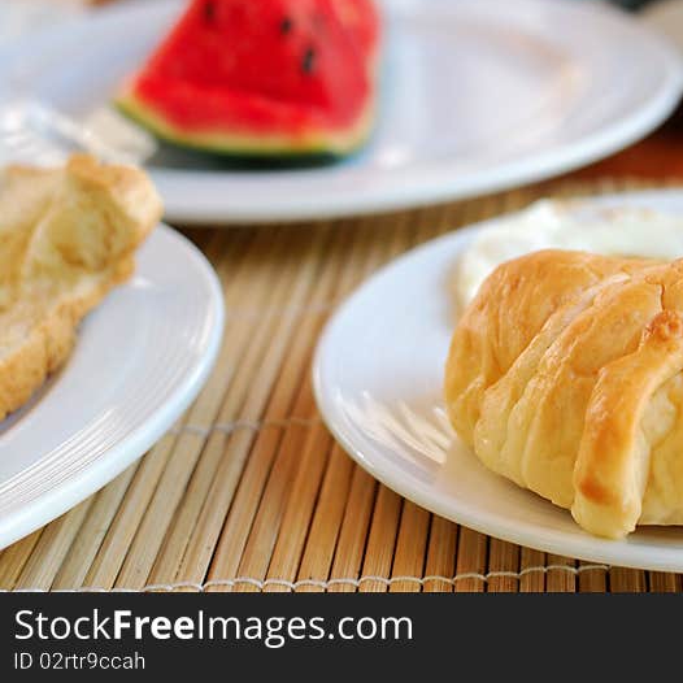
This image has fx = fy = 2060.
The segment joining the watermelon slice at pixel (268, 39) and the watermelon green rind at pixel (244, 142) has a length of 45 mm.
